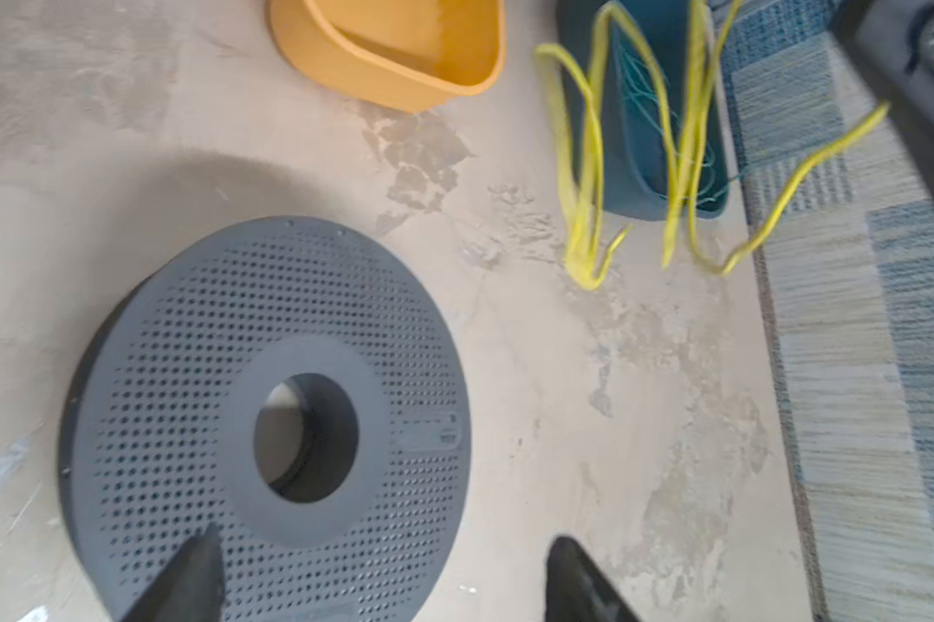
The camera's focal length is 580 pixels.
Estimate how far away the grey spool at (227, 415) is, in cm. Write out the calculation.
True size ~ 20.0 cm
Opposite edges: (107, 321), (436, 579)
Size in the image = sqrt((436 - 107)**2 + (579 - 321)**2) = 418 px
Depth = focal length * true size / size in the image = 580 * 20.0 / 418 = 27.8 cm
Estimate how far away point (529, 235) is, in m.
0.487
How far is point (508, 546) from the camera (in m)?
0.412
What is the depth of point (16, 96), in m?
0.296
